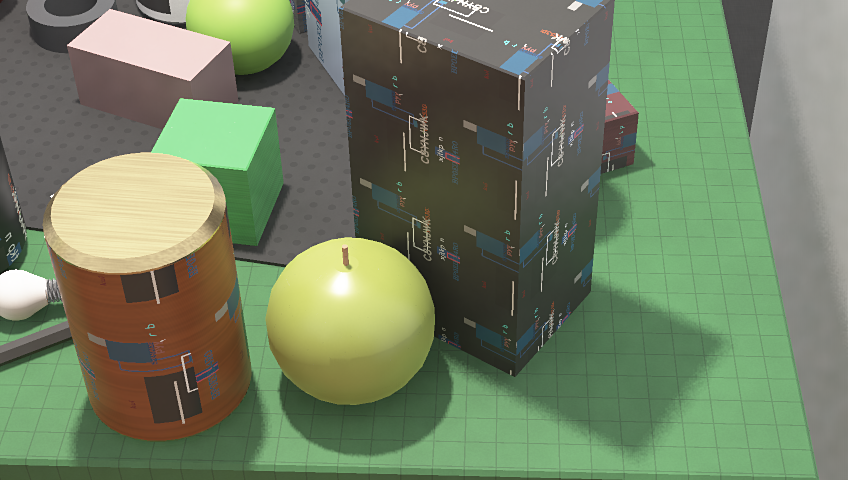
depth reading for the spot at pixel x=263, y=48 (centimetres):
78.6
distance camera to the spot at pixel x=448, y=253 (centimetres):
61.3
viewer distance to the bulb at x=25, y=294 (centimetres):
65.7
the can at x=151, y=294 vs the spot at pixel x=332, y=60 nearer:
can at x=151, y=294
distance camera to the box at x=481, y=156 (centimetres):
56.4
